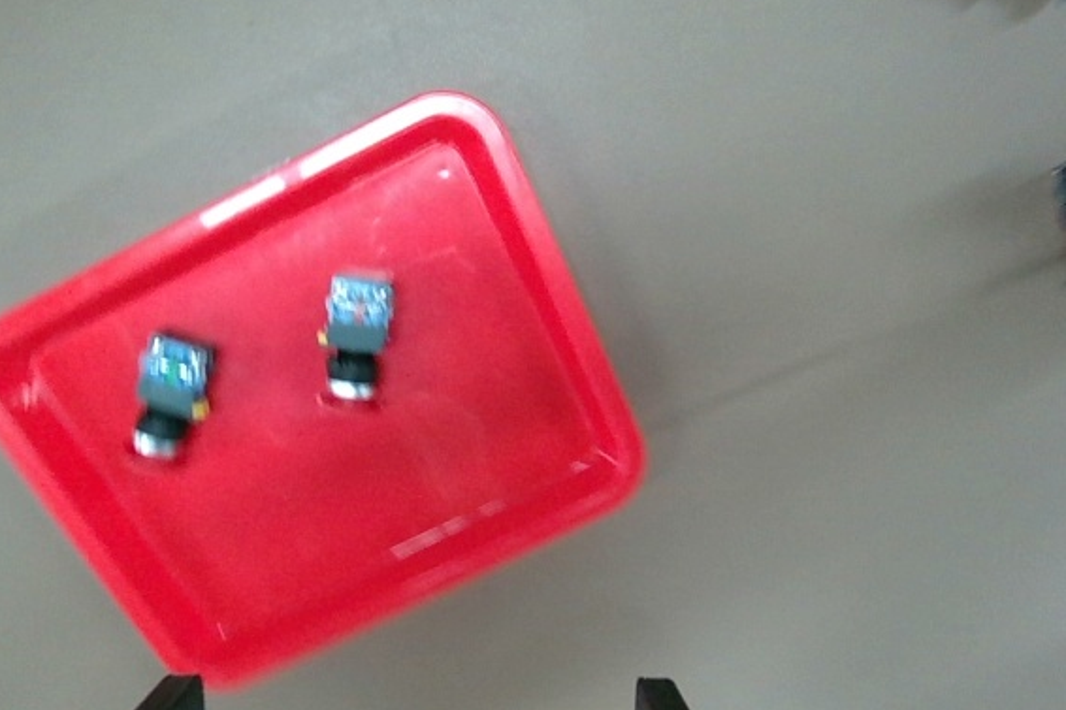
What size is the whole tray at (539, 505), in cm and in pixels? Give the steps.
Physical size: about 33.0 cm
Edge pixels: (64, 532), (570, 275)
Size in the image = sqrt((570 - 64)^2 + (532 - 275)^2) = 568 px
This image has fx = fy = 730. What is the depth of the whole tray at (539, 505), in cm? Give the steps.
Depth = focal length * physical size / size in the image = 730 * 33.0 / 568 = 42.4 cm
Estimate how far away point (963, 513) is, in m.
0.503
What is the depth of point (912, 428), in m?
0.483
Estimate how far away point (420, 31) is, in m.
0.393
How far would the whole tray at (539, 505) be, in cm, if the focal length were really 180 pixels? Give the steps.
Depth = focal length * physical size / size in the image = 180 * 33.0 / 568 = 10.5 cm
